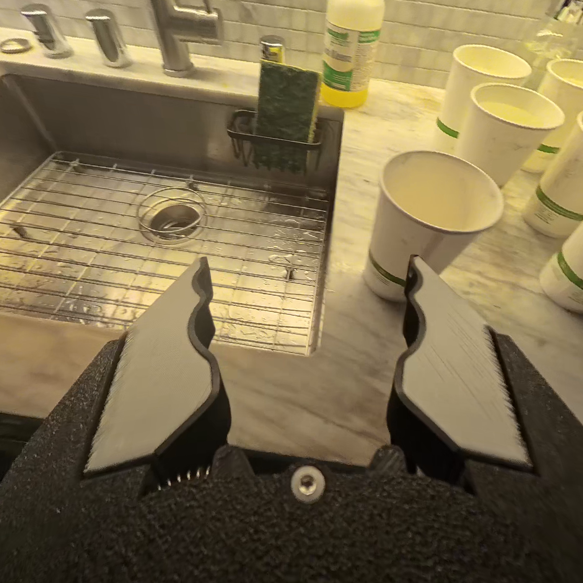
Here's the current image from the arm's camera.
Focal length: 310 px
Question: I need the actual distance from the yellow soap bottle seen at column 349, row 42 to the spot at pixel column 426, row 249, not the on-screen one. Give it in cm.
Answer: Roughly 37.0 cm in a straight line.

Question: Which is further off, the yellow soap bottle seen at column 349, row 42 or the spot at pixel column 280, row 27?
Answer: Probably the spot at pixel column 280, row 27.

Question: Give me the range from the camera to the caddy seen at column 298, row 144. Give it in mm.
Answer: 480 mm.

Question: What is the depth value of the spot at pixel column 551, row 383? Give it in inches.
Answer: Around 9.8 in.

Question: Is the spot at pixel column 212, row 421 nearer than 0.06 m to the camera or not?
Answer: no

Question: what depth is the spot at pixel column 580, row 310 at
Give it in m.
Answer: Estimated at 0.278 m.

